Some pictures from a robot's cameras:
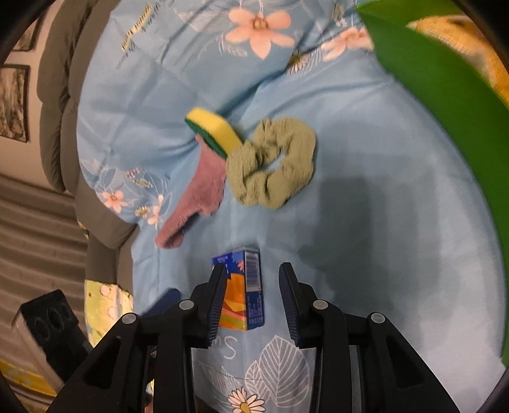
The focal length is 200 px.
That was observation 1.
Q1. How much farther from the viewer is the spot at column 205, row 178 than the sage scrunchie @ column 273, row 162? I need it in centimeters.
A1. approximately 10.4 centimeters

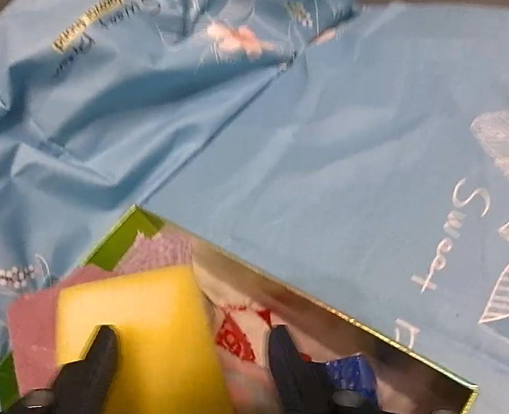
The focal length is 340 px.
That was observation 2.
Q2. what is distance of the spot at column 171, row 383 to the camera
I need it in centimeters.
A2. approximately 10.4 centimeters

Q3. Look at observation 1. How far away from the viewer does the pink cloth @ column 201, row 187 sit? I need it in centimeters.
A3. approximately 28.6 centimeters

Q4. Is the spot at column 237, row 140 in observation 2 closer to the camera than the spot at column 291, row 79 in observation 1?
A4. no

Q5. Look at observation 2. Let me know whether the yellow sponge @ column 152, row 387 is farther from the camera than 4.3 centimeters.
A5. yes

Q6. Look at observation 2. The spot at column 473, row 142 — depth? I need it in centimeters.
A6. approximately 23.3 centimeters

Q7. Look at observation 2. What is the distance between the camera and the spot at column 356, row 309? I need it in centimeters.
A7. approximately 20.4 centimeters

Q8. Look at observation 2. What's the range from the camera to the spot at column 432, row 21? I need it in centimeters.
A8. approximately 38.1 centimeters

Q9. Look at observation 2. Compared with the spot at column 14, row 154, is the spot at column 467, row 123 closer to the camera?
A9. yes

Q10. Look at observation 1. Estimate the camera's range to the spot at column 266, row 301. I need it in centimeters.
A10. approximately 16.7 centimeters

